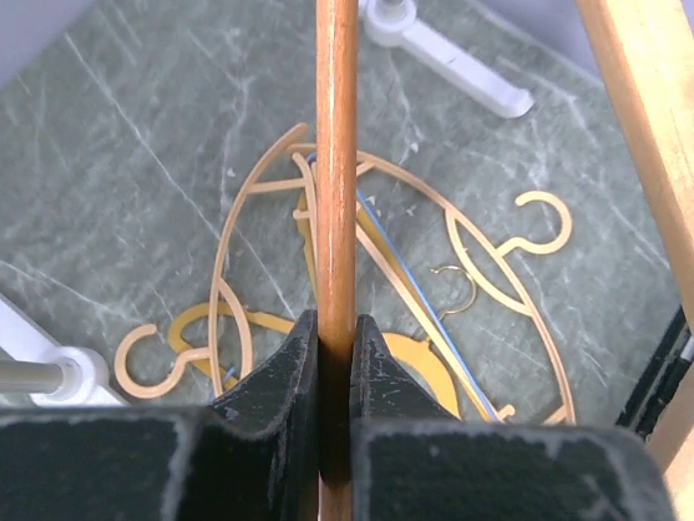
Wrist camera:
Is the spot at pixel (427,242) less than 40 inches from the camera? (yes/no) Yes
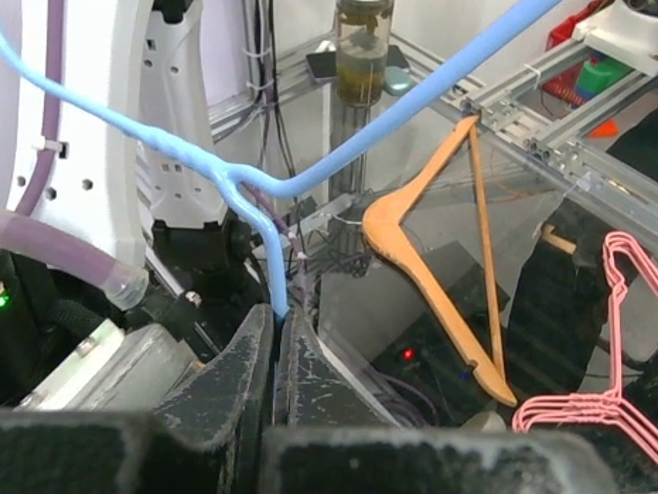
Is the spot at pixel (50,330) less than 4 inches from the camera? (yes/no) No
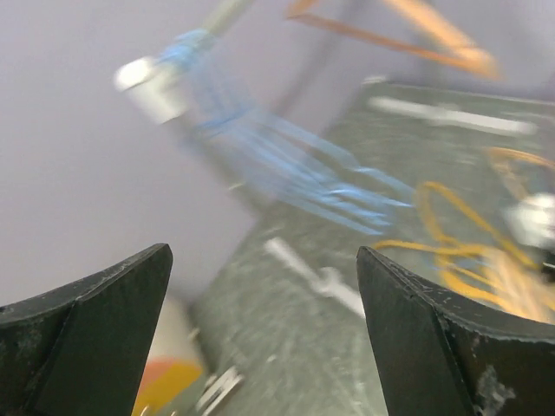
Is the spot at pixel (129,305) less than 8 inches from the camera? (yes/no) Yes
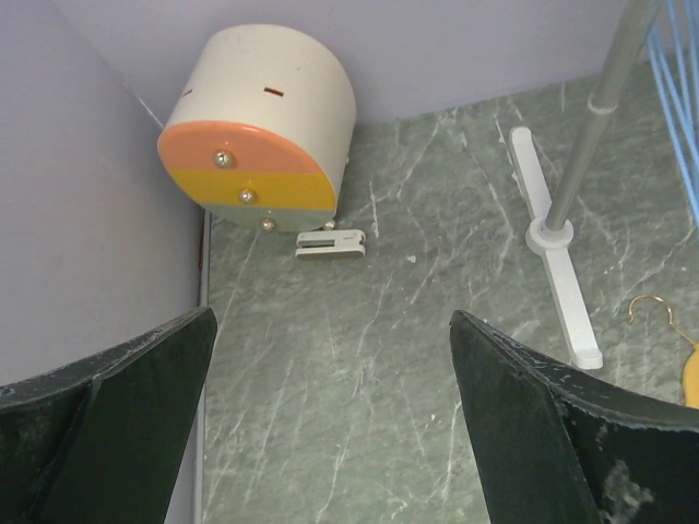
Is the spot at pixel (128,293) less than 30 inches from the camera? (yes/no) Yes
